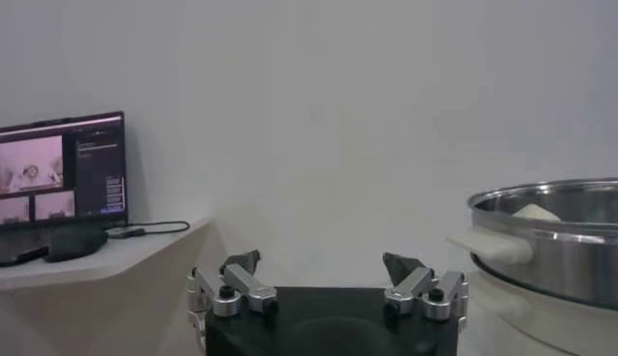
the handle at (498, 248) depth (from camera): 0.32 m
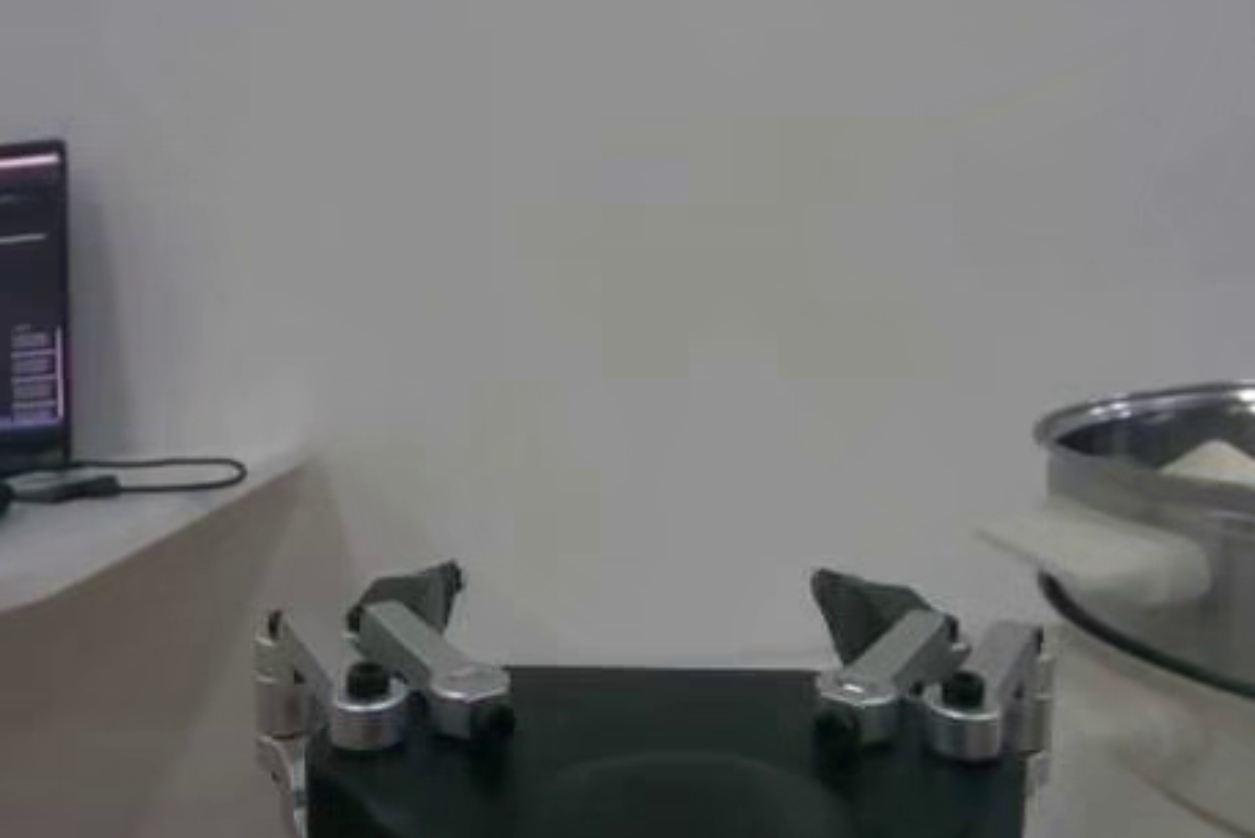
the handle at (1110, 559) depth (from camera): 0.32 m
